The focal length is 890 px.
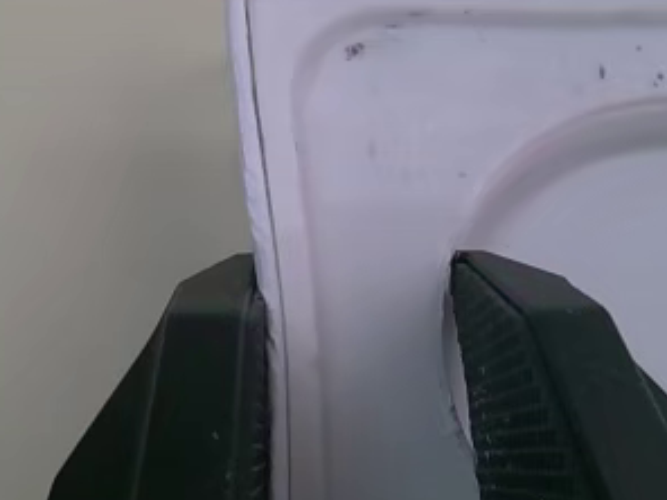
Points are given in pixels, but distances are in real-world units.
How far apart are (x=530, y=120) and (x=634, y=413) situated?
0.160ft

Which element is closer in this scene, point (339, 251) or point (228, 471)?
point (228, 471)

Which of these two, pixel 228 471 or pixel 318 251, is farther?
pixel 318 251

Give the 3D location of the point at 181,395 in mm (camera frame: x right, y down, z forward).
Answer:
(-12, 11, 69)

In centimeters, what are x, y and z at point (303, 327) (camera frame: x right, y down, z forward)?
(-0.3, 0.8, 9.4)

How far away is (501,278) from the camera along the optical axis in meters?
0.086

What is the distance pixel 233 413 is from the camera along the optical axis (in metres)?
0.068

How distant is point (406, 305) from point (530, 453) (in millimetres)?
30

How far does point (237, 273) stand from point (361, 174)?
0.072 feet

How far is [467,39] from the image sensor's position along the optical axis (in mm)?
108

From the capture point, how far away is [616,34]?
111mm

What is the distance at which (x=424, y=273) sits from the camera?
10.1 centimetres

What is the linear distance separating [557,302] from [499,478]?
0.054 feet

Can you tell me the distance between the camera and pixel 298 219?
9.7cm

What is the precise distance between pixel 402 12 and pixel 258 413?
0.056 meters

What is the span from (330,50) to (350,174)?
0.58 inches

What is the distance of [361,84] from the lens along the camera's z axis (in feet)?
0.342

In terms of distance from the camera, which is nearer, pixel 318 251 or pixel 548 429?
pixel 548 429

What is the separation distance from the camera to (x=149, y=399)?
0.069 m

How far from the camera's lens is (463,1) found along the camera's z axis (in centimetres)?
10.7

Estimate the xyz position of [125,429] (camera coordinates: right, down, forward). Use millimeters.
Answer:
(-16, 14, 67)
